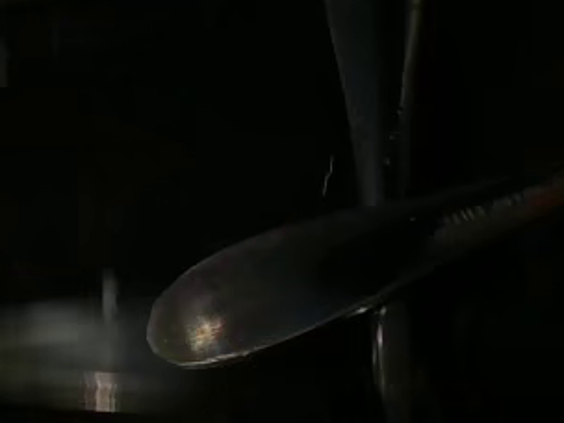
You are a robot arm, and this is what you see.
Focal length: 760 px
Say the depth of the spot at column 464, row 193. (in centimetres) No need to be exact. Digits only.
=> 10
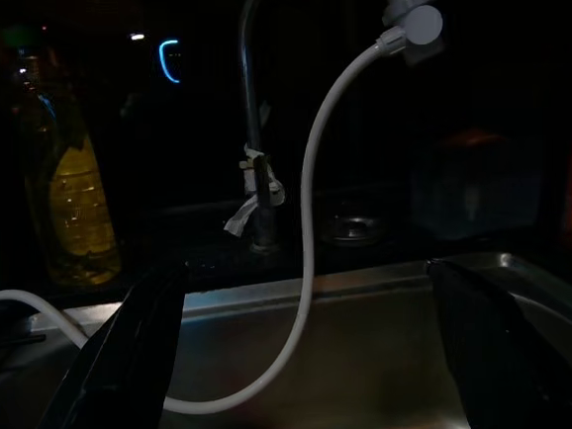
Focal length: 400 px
Say the depth of the faucet seen at column 255, row 130. (in centimetres) No need to be exact. Digits only.
=> 41
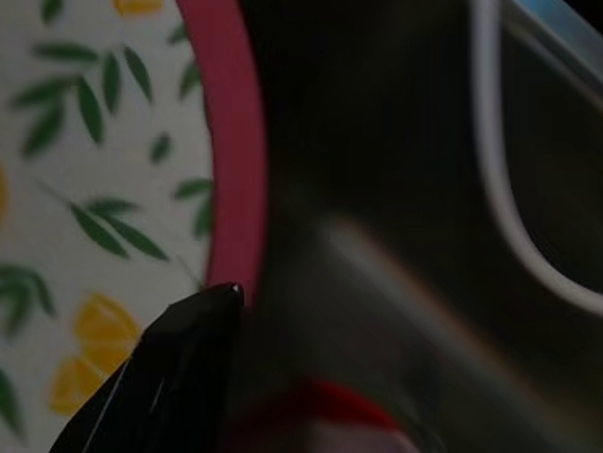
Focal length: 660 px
Say the depth of the spot at column 162, row 196. (in centimetres) No need to be exact. Digits only.
=> 14
